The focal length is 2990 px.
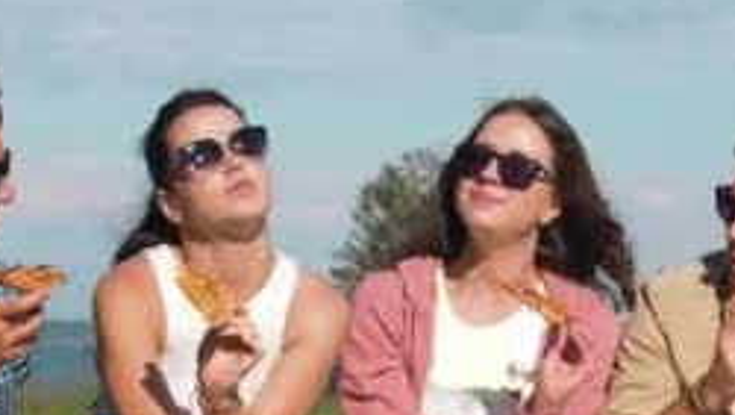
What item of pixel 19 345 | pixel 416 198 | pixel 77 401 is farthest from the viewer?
pixel 77 401

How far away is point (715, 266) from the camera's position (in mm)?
7814

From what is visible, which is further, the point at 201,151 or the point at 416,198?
the point at 416,198

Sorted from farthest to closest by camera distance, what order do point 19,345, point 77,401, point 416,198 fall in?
point 77,401 → point 416,198 → point 19,345

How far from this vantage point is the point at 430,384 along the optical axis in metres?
7.79

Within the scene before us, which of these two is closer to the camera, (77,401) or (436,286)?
(436,286)

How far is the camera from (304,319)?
773 cm

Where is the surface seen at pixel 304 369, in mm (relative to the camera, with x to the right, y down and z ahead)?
(-160, 410, 7578)

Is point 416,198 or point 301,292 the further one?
point 416,198

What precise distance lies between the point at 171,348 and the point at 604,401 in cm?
113

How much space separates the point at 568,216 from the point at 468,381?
589 mm

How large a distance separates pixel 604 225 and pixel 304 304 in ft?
2.94

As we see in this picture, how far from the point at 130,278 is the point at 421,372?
79 centimetres

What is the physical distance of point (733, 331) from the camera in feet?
23.0

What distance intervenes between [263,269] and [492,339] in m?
0.63

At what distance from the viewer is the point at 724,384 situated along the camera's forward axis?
706 centimetres

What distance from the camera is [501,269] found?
26.0 feet

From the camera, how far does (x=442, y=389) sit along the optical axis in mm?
7781

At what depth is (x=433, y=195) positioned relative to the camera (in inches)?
325

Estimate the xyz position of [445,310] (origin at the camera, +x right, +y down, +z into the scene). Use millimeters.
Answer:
(205, 271, 7877)

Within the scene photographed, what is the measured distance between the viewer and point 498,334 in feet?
25.7

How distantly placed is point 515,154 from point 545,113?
0.22 meters

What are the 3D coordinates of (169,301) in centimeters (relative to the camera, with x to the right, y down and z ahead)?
(-51, 24, 775)
